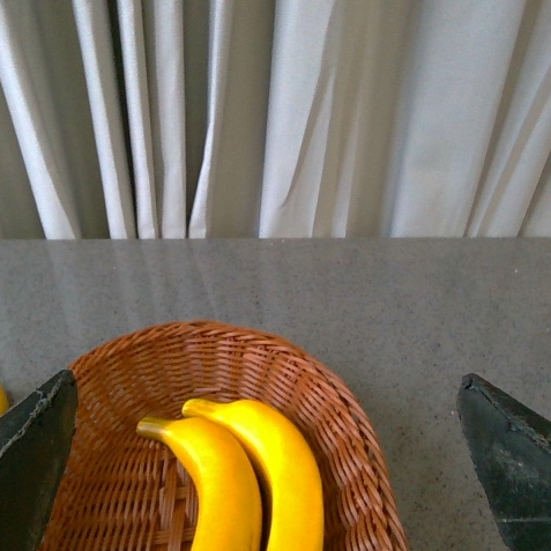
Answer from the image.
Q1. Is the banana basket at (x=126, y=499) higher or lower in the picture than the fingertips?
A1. Lower.

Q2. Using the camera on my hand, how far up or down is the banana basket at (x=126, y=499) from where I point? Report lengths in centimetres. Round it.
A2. Down by 22 centimeters.

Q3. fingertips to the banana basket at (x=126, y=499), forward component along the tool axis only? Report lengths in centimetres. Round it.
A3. 12 centimeters.

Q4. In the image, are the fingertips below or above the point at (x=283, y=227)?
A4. Below.

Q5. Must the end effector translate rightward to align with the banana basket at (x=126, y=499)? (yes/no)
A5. No.

